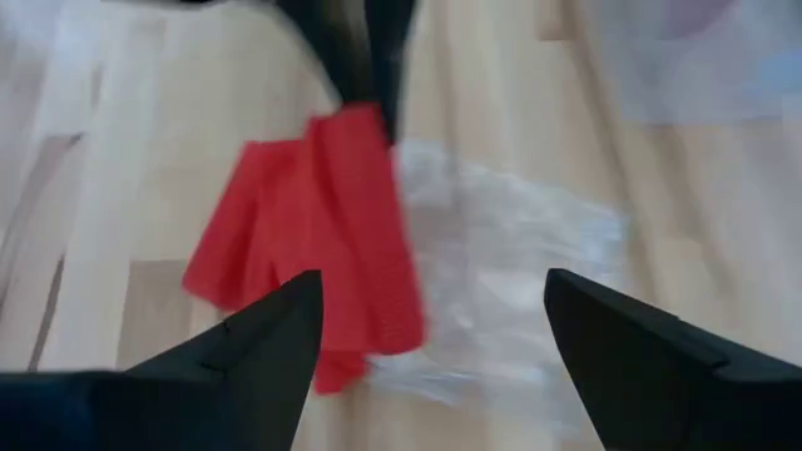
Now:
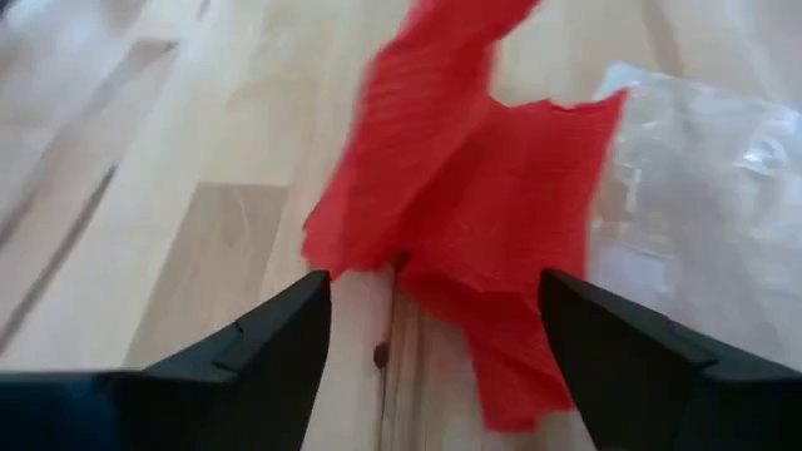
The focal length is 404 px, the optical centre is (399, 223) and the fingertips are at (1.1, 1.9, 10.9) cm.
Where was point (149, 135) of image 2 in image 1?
[82, 228]
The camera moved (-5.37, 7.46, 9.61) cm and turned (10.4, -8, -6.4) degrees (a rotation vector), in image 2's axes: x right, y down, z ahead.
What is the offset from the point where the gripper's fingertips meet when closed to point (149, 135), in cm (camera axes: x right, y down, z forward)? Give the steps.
Match in image 1: (82, 228)
Lens distortion: small
With the camera's turn undone = (82, 228) rotated by (-10.4, 8, 6.4) degrees = (159, 269)
Disparity in y = 269 - 135 = 134 px
Pixels from centre = 269 - 223 = 46 px
Depth = (focal length * move down - pixels from centre * move ahead) / disparity = (404 * 7.46 - 46 * 9.61) / 134 = (3013.84 - 442.06) / 134 = 2571.78 / 134 = 19.2 cm
Right of the camera = (x - centre x) * depth / focal length = (149 - 399) * 19.2 / 404 = -11.9 cm
Down from the camera = (y - centre y) * depth / focal length = (135 - 223) * 19.2 / 404 = -4.2 cm
Offset = (right, down, depth) - fingertips = (-11.9, -4.2, 19.2) - (1.1, 1.9, 10.9) = (-13.0, -6.1, 8.3) cm
Would the fingertips close on that exact spot? no
